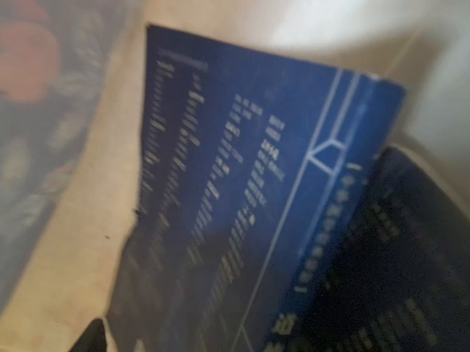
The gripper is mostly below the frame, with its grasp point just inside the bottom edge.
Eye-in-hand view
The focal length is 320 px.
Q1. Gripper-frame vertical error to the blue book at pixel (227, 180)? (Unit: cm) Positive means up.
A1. 3.5

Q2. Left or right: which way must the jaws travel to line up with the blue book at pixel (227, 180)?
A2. right

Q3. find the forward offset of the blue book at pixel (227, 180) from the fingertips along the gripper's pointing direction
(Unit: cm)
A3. 2.5

